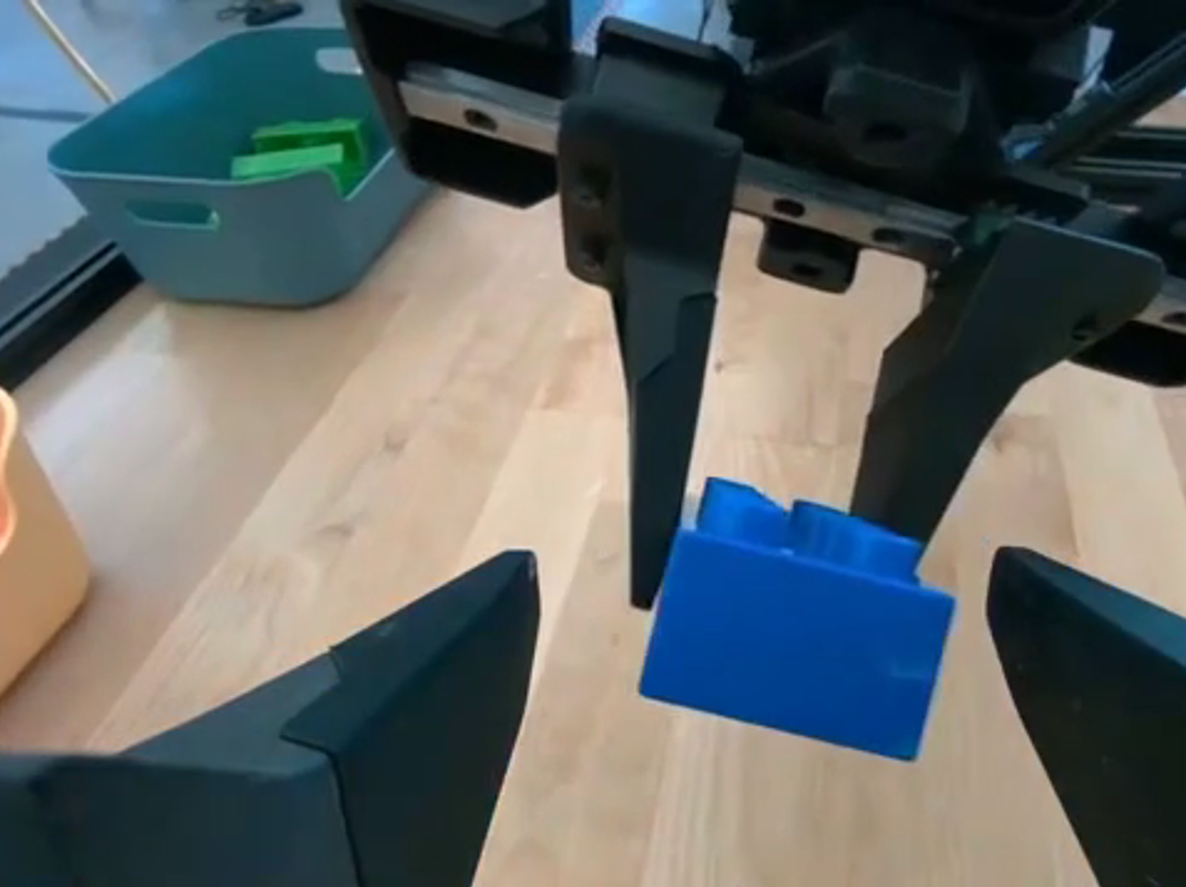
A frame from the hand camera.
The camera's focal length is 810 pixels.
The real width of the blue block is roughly 3.4 cm.
